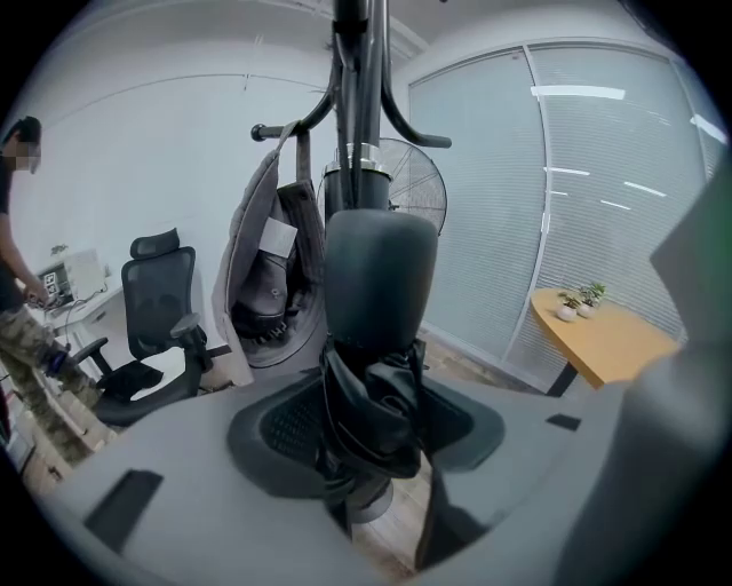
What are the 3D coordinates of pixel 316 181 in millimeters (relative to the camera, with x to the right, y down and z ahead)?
(-392, -853, 1186)

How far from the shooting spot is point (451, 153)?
1014 millimetres

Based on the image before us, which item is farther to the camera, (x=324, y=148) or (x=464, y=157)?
(x=324, y=148)

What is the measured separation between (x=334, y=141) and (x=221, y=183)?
0.925 metres

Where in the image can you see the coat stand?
[356,104]

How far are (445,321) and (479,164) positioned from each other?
4.184 ft

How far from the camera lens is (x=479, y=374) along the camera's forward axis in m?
1.088

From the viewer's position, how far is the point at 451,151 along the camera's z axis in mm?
1007

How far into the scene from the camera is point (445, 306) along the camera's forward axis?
4.666 ft

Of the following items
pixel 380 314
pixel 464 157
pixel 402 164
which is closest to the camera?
pixel 380 314

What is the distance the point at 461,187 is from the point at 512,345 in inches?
47.71

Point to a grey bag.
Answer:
[268, 274]

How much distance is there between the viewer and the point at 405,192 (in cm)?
91.9

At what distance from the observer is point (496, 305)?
1.063 meters

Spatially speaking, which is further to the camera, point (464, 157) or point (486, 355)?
point (486, 355)

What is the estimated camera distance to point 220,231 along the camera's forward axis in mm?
918

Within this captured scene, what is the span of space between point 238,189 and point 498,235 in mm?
1761

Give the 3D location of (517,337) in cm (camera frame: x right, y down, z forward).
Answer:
(107.3, 33.2, 96.8)

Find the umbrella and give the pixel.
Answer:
[368,379]

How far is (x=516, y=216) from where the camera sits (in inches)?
32.38
